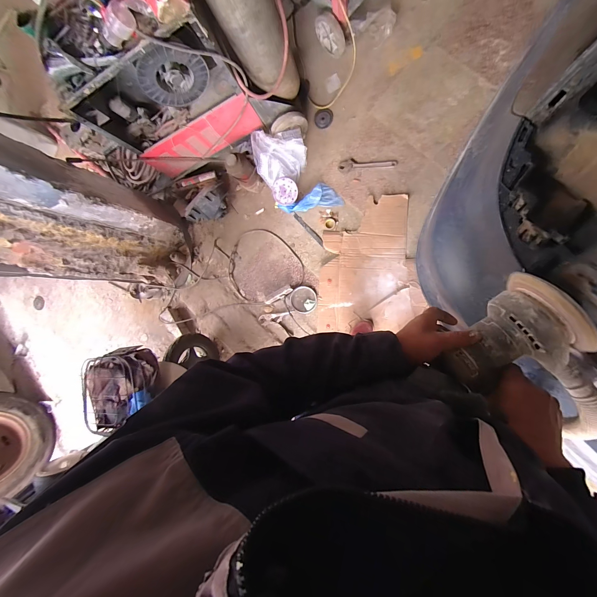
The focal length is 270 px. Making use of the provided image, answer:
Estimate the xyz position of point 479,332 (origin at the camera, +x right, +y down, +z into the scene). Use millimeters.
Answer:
(283, 54, 416)

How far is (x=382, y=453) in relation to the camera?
0.206m

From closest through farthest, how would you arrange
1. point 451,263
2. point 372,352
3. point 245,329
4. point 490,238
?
point 372,352 → point 490,238 → point 451,263 → point 245,329

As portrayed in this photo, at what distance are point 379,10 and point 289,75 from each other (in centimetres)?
57.4

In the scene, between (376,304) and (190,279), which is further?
(190,279)

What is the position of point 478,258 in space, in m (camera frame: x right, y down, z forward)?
(0.348, -0.078, 0.516)

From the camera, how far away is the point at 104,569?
0.452 feet

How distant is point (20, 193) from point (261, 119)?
3.274 feet

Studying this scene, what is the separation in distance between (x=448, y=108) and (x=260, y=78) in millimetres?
881

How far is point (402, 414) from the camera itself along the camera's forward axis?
248mm

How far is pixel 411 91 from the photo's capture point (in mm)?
1269

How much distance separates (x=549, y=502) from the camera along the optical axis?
0.754ft

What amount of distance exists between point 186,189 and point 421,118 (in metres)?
1.295

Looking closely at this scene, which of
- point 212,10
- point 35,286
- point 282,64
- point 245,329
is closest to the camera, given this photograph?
point 212,10

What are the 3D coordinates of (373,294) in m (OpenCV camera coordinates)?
(0.388, -0.019, 1.387)

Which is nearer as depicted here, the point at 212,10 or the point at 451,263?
the point at 451,263

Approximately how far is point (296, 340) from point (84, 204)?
1118 mm

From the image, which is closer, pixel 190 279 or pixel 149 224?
pixel 149 224

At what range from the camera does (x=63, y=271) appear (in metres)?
1.189

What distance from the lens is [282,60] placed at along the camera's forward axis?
3.619ft

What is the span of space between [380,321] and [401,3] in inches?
61.77

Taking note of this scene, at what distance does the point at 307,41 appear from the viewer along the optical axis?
1.404 m

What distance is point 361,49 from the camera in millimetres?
1377
